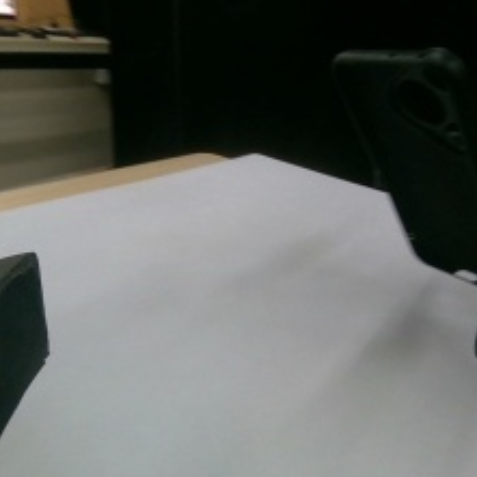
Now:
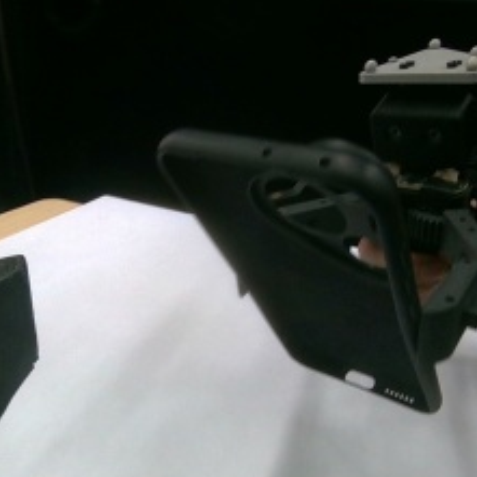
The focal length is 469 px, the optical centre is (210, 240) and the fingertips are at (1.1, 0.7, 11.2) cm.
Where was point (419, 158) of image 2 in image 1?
out of view
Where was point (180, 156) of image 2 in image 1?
[347, 64]
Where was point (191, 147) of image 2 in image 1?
[353, 59]
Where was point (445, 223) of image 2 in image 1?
out of view
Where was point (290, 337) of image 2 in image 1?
[413, 237]
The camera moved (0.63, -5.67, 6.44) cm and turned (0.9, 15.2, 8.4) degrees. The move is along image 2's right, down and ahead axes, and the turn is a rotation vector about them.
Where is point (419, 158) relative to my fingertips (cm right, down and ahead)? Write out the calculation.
Same point in image 1: out of view, so can't triangulate
Depth by eye ≈ 22.8 cm
Right of the camera = (x - centre x) × depth / focal length = (419 - 210) × 22.8 / 469 = 10.2 cm
Down from the camera = (y - centre y) × depth / focal length = (158 - 240) × 22.8 / 469 = -4.0 cm
Offset = (right, down, depth) - fingertips = (10.2, -4.0, 22.8) - (1.1, 0.7, 11.2) = (9.1, -4.7, 11.6) cm
Between the fingers? no
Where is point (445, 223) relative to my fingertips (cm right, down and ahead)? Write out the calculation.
Same point in image 1: out of view, so can't triangulate
Depth by eye ≈ 20.8 cm
Right of the camera = (x - centre x) × depth / focal length = (445 - 210) × 20.8 / 469 = 10.4 cm
Down from the camera = (y - centre y) × depth / focal length = (223 - 240) × 20.8 / 469 = -0.8 cm
Offset = (right, down, depth) - fingertips = (10.4, -0.8, 20.8) - (1.1, 0.7, 11.2) = (9.3, -1.5, 9.6) cm
Between the fingers? no
